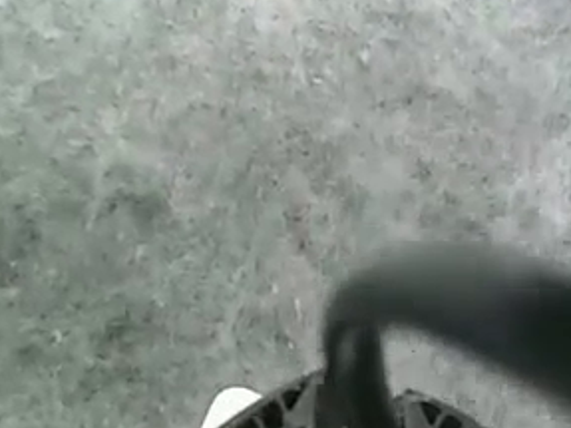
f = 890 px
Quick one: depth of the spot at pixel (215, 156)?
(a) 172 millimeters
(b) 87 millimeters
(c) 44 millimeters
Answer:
a
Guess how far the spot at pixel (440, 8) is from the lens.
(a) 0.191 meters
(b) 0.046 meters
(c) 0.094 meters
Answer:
a
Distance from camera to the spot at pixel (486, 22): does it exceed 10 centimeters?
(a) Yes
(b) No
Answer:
a
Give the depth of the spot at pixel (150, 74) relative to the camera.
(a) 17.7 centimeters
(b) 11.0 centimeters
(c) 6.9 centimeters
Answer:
a
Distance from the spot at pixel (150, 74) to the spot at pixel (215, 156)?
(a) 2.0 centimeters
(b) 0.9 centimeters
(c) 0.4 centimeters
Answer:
a
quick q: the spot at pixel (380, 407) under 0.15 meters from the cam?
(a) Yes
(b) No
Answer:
a
